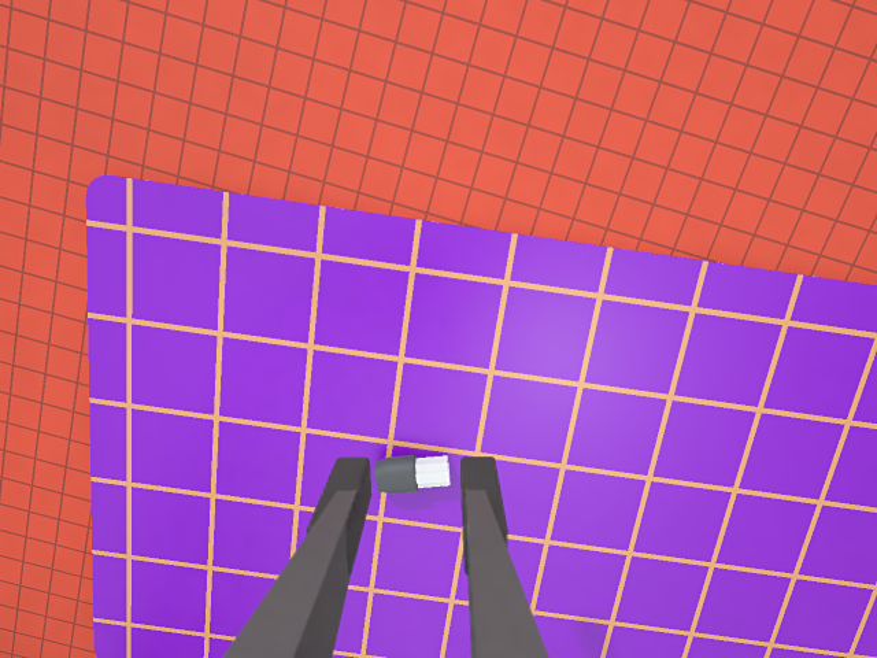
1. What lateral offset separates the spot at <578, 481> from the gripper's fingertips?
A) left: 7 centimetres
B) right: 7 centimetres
B
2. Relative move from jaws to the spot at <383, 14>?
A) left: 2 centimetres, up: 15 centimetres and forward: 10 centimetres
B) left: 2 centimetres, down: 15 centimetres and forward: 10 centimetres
A
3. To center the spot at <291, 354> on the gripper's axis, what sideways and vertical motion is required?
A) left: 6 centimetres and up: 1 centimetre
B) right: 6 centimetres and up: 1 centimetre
A
